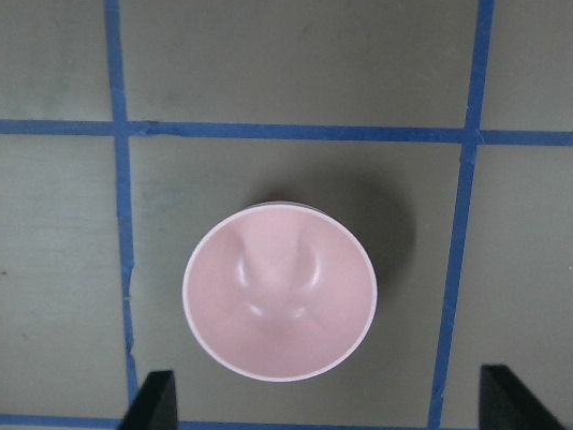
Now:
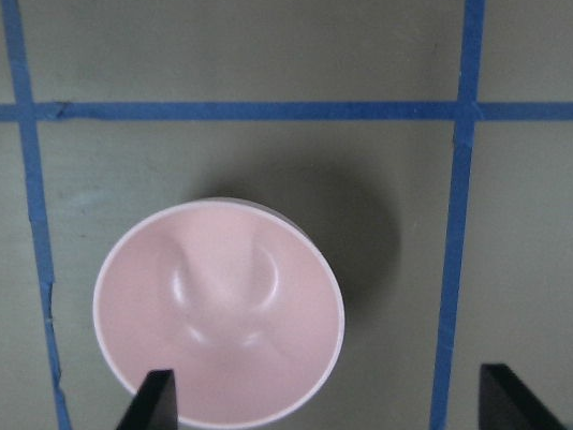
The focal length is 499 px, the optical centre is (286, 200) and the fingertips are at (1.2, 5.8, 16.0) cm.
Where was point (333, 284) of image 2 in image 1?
[369, 270]
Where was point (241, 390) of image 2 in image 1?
[289, 353]
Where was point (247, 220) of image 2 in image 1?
[297, 219]
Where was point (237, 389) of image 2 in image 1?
[286, 352]
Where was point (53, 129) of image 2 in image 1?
[141, 142]
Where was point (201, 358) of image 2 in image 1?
[255, 328]
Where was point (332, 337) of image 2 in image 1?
[365, 311]
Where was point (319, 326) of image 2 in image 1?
[354, 303]
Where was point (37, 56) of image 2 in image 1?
[132, 84]
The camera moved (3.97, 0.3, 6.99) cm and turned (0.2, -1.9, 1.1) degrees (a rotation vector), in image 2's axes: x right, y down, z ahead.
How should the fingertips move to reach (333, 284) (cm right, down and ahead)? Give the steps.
In image 1: (369, 270)
Lens distortion: small
Corrected for the turn = (369, 270) rotated by (-0.2, 1.9, -1.1) degrees = (388, 270)
Disparity in x = 388 - 333 = 55 px
Pixels from centre = 388 - 286 = 102 px
Depth = (focal length * move right - pixels from centre * move ahead) / disparity = (499 * 3.97 - 102 * 6.99) / 55 = (1981.03 - 712.98) / 55 = 1268.05 / 55 = 23.1 cm
Right of the camera = (x - centre x) * depth / focal length = (333 - 286) * 23.1 / 499 = 2.2 cm
Down from the camera = (y - centre y) * depth / focal length = (284 - 200) * 23.1 / 499 = 3.9 cm
From the fingertips = (right, down, depth) - fingertips = (2.2, 3.9, 23.1) - (1.2, 5.8, 16.0) = (1.0, -1.9, 7.1) cm
Would the fingertips close on that exact spot? no
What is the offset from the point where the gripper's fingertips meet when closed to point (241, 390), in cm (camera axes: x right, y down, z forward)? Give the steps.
In image 1: (289, 353)
Lens distortion: small
Corrected for the turn = (289, 353) rotated by (-0.2, 1.9, -1.1) degrees = (309, 355)
Disparity in x = 309 - 241 = 68 px
Pixels from centre = 309 - 286 = 23 px
Depth = (focal length * move right - pixels from centre * move ahead) / disparity = (499 * 3.97 - 23 * 6.99) / 68 = (1981.03 - 160.77) / 68 = 1820.26 / 68 = 26.8 cm
Right of the camera = (x - centre x) * depth / focal length = (241 - 286) * 26.8 / 499 = -2.4 cm
Down from the camera = (y - centre y) * depth / focal length = (390 - 200) * 26.8 / 499 = 10.2 cm
From the fingertips = (right, down, depth) - fingertips = (-2.4, 10.2, 26.8) - (1.2, 5.8, 16.0) = (-3.6, 4.4, 10.8) cm
Would the fingertips close on that exact spot? no
